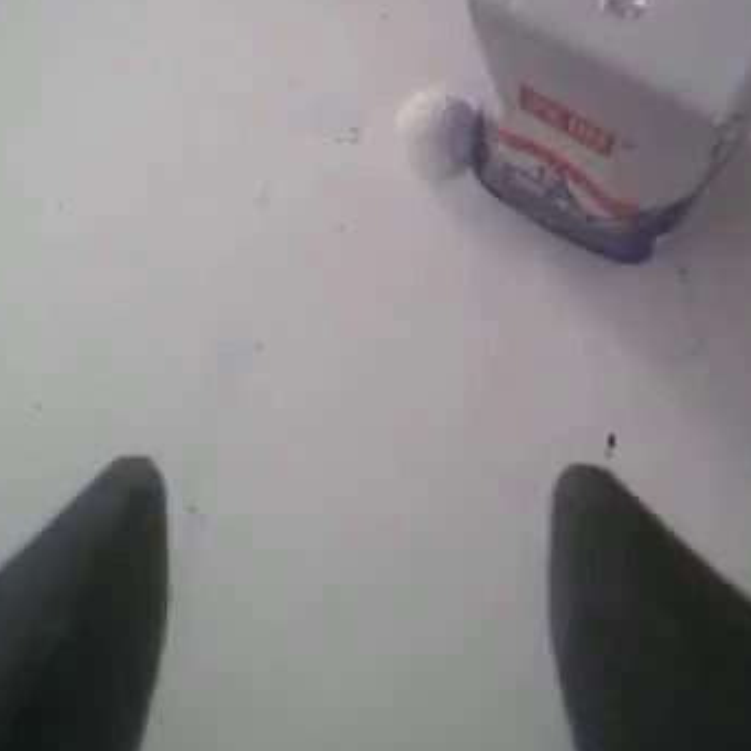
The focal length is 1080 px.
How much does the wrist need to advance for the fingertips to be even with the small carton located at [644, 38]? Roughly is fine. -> 5 cm.
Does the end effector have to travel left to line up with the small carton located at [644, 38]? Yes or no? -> No.
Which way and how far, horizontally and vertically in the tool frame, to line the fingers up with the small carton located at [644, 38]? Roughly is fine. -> Right: 4 cm / up: 5 cm.
